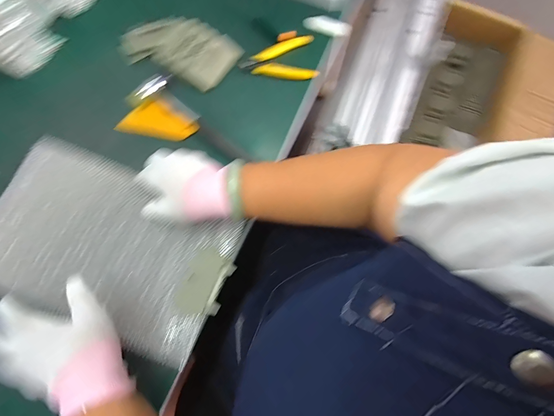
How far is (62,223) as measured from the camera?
1.271 ft

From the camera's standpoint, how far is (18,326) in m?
0.281

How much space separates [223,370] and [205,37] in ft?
1.764

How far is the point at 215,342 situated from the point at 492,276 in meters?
0.422

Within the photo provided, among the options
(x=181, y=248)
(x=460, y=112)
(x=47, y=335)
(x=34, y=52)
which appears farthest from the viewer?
(x=460, y=112)

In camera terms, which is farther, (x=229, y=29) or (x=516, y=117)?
(x=516, y=117)

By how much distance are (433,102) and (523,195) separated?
0.747 m

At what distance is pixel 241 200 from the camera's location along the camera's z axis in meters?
0.319

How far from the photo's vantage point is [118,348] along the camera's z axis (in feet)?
0.949

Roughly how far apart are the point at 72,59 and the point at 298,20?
0.405 meters

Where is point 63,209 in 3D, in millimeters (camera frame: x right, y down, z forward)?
(-302, 2, 394)

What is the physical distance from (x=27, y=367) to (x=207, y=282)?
0.188 meters

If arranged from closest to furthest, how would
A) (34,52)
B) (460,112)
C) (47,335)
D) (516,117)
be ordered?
(47,335) → (34,52) → (516,117) → (460,112)

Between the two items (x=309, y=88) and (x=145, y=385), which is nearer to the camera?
(x=145, y=385)

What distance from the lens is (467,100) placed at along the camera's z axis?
76.0 cm

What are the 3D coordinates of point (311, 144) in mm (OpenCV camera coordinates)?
(77, -142, 623)

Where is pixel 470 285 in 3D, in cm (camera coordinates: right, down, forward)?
(11.5, 4.6, 16.5)

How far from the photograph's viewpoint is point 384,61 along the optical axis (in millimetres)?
648

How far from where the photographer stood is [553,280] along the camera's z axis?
5.06 inches

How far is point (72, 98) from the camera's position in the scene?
1.619 feet

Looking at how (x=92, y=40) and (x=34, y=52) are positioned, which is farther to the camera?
(x=92, y=40)

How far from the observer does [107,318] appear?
0.297 meters

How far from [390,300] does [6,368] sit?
37.0cm
